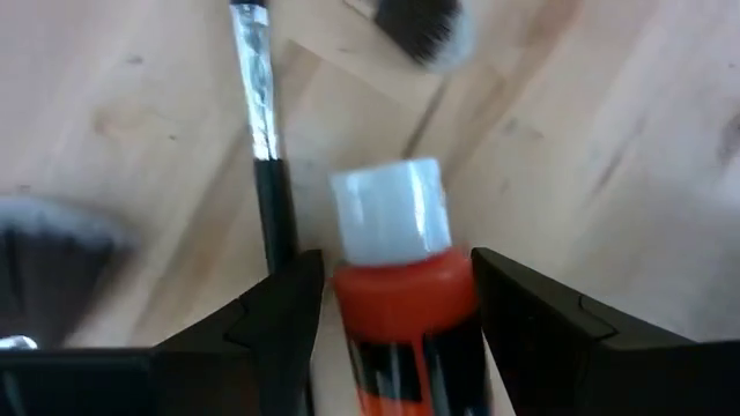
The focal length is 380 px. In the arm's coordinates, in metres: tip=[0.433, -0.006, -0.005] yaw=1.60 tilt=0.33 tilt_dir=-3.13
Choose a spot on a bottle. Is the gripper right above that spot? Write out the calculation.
Bottle: at (405, 288)
Spot straight below the gripper: (405, 268)
Error right in the picture: about -0.003 m
Error up in the picture: about 0.001 m
Picture right, in the arm's axes = (cos(yaw), sin(yaw)) = (cos(1.60), sin(1.60)) = (-0.029, 1.000)
Picture up, in the arm's axes = (-sin(yaw), cos(yaw)) = (-1.000, -0.029)
Move = error right * picture right + error up * picture up = -0.003 * (-0.029, 1.000) + 0.001 * (-1.000, -0.029) = (-0.001, -0.003) m
New position = tip + move = (0.433, -0.006) + (-0.001, -0.003) = (0.432, -0.009) m
Length of the move = sqrt((-0.001)^2 + (-0.003)^2) = 0.003 m
Lined up (within 0.02 m)? 0.003 < 0.02, so yes
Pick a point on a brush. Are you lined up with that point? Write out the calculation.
Brush: at (65, 244)
Spot straight below the gripper: (405, 268)
Error right in the picture: about -0.087 m
Error up in the picture: about 0.009 m
Picture right, in the arm's axes = (cos(yaw), sin(yaw)) = (cos(1.60), sin(1.60)) = (-0.029, 1.000)
Picture up, in the arm's axes = (-sin(yaw), cos(yaw)) = (-1.000, -0.029)
Move = error right * picture right + error up * picture up = -0.087 * (-0.029, 1.000) + 0.009 * (-1.000, -0.029) = (-0.006, -0.087) m
New position = tip + move = (0.433, -0.006) + (-0.006, -0.087) = (0.427, -0.093) m
Length of the move = sqrt((-0.006)^2 + (-0.087)^2) = 0.087 m
Lined up (within 0.02 m)? 0.087 >= 0.02, so no
